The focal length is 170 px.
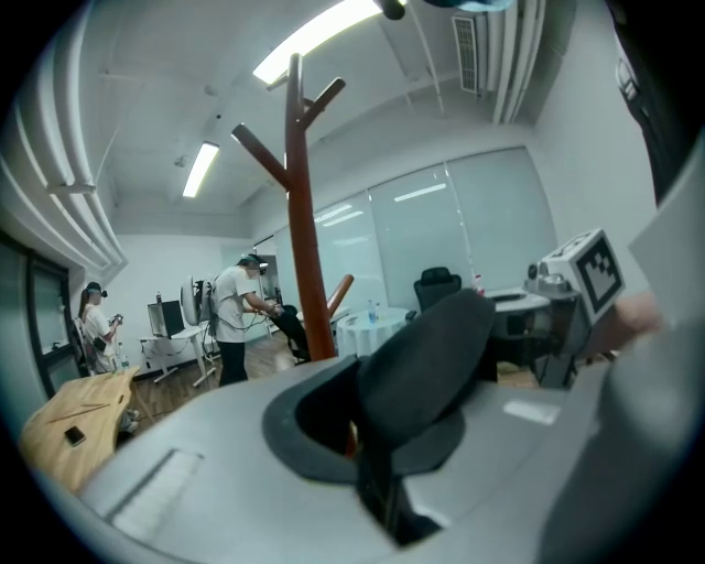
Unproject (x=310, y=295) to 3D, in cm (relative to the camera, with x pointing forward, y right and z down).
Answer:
(19.1, -5.2, 2.1)

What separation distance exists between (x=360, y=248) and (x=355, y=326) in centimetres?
125.7

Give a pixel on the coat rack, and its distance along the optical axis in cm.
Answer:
[300,219], 18.9 cm

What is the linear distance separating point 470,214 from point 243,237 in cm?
470.7

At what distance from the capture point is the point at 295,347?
80.40 inches

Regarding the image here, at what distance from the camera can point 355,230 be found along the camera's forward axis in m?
2.475

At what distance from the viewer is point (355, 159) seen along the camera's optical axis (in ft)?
7.725

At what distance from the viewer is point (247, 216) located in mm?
3863

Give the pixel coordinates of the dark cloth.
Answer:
[431,354]

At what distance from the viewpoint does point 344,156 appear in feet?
8.002

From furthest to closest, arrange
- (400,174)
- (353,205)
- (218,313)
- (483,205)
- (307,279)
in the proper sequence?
(353,205) → (400,174) → (483,205) → (218,313) → (307,279)

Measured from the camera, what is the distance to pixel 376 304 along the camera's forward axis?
1706 millimetres

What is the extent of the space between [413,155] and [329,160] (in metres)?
1.461

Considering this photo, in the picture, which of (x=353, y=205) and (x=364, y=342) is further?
(x=353, y=205)

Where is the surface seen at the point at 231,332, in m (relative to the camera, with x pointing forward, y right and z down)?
(1.249, -1.093, 0.487)

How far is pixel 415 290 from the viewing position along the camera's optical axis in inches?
75.18

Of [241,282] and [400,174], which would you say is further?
[400,174]

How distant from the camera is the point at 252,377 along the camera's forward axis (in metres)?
2.049

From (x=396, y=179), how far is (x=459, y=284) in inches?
65.10
